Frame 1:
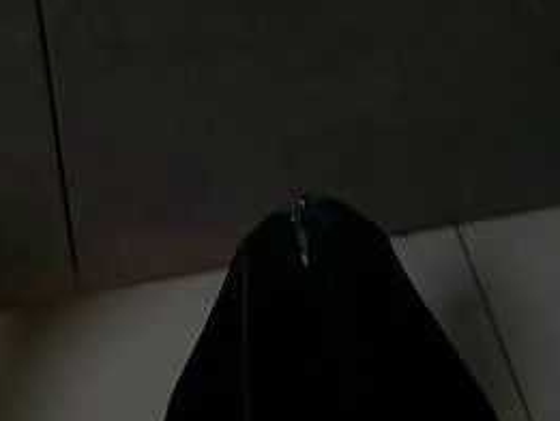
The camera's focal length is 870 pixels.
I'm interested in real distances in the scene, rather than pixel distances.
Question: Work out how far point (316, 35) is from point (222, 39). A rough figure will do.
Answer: 0.05m

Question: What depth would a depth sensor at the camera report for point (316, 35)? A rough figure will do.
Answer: 0.45m

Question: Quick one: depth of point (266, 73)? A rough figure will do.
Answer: 0.48m

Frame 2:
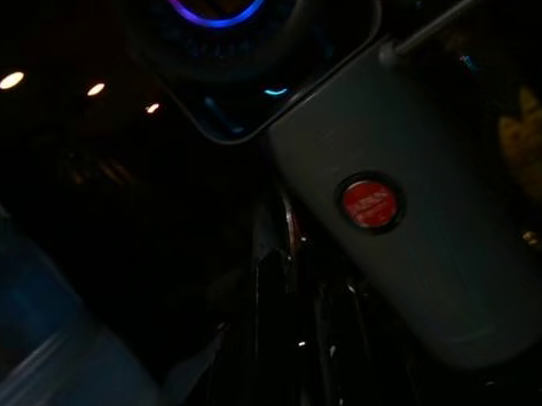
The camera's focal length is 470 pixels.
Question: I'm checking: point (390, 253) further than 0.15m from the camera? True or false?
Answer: True

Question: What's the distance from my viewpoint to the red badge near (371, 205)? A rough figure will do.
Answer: 0.32m

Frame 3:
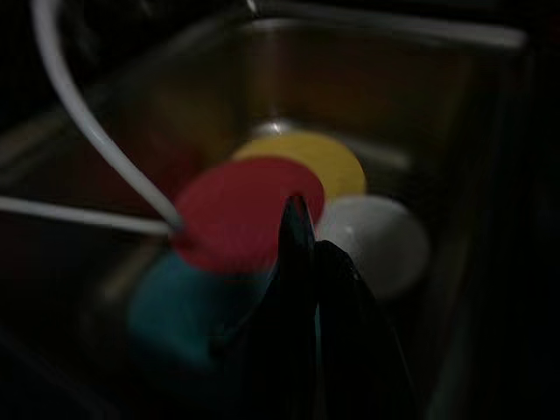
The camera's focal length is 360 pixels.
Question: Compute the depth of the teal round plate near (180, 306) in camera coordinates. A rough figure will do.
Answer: 0.41m

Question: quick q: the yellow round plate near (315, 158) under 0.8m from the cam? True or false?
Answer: True

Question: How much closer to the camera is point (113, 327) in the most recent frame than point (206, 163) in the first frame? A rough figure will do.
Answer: 0.17m

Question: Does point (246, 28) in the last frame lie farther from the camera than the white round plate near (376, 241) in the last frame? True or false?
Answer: True

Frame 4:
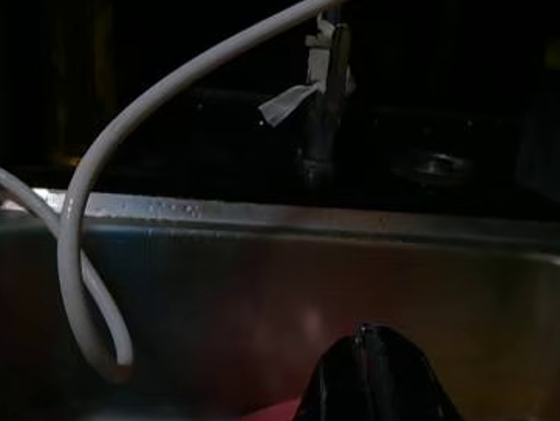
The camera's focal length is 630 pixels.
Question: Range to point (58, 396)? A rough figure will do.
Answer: 0.49m

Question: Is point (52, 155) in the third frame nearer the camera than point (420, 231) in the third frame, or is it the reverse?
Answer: Point (52, 155) in the third frame

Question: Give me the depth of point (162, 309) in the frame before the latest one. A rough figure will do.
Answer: 0.41m

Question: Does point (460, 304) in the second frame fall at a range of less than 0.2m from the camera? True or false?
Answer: False

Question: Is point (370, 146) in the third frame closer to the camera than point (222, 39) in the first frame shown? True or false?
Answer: False

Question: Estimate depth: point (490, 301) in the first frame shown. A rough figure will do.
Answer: 0.89m

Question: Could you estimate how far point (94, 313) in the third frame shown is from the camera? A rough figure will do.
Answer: 0.40m

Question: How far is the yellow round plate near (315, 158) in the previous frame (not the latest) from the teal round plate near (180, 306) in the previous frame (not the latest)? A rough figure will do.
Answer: 0.29m

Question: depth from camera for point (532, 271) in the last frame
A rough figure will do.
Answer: 0.48m

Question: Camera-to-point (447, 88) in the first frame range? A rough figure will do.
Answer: 0.56m

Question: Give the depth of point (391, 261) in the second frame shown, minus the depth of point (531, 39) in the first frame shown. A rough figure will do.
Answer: -0.18m

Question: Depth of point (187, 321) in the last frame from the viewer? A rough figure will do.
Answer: 0.49m

